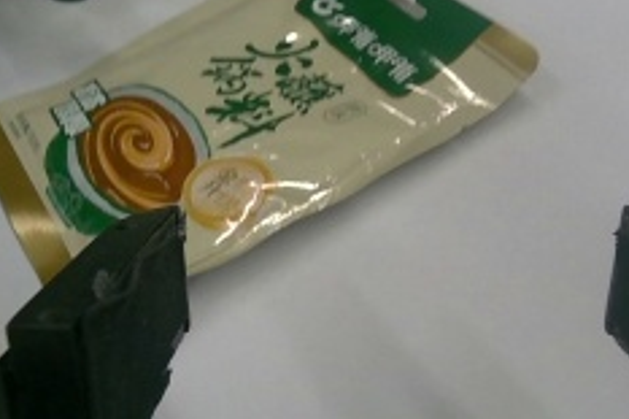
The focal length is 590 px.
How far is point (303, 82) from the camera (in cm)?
22.3
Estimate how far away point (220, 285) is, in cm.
19.0
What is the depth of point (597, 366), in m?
0.168
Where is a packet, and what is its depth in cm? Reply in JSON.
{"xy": [330, 66], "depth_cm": 22.9}
